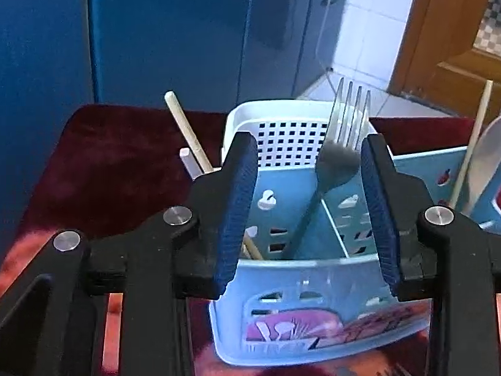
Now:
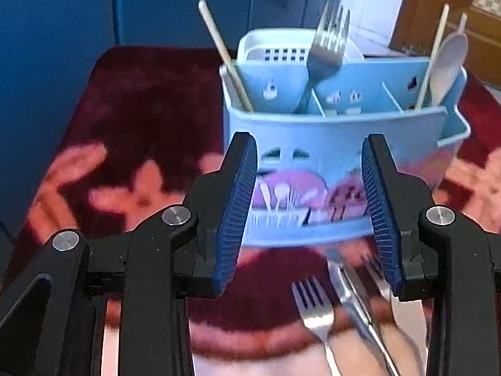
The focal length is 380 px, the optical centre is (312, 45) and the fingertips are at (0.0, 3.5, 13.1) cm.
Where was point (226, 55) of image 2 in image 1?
[201, 156]
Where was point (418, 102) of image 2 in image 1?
[452, 198]
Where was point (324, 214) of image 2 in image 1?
[335, 339]
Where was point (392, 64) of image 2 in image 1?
[421, 156]
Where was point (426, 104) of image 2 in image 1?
[462, 201]
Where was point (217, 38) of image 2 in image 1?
[191, 137]
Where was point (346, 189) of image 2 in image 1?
[363, 321]
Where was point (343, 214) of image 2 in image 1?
[359, 335]
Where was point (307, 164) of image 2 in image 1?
[317, 302]
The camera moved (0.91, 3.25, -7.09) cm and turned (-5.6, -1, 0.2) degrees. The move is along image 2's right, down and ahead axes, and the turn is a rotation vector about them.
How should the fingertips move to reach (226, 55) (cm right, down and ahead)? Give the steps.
Same point in image 1: (201, 156)
Lens distortion: too large to triangulate
Depth by eye ≈ 24.8 cm
Right of the camera = (x − centre x) × depth / focal length = (226 − 312) × 24.8 / 380 = -5.6 cm
Down from the camera = (y − centre y) × depth / focal length = (55 − 45) × 24.8 / 380 = 0.7 cm
From the fingertips = (right, down, depth) − fingertips = (-5.6, 0.7, 24.8) − (0.0, 3.5, 13.1) = (-5.6, -2.8, 11.7) cm
Would the fingertips close on that exact spot? no
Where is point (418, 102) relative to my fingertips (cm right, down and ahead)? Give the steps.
Same point in image 1: (452, 198)
Lens distortion: too large to triangulate
Depth by eye ≈ 30.1 cm
Right of the camera ≈ 8.7 cm
Down from the camera ≈ 4.6 cm
From the fingertips = (right, down, depth) − fingertips = (8.7, 4.6, 30.1) − (0.0, 3.5, 13.1) = (8.7, 1.1, 17.0) cm
Would the fingertips close on that exact spot? no
